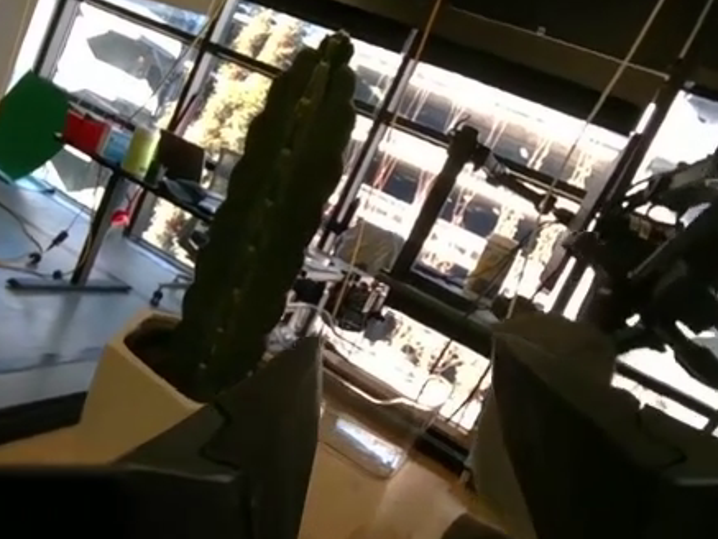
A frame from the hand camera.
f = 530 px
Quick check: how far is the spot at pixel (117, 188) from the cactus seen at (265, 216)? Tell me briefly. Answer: Somewhere around 2.81 meters.
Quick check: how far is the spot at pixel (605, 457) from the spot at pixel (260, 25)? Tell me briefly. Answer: Somewhere around 4.12 meters.
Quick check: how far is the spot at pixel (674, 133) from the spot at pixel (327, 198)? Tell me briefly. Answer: Somewhere around 3.37 meters.
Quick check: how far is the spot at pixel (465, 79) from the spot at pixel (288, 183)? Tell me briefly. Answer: Somewhere around 3.30 meters.
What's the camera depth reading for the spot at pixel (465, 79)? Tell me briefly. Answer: The spot at pixel (465, 79) sits about 3.34 meters away.
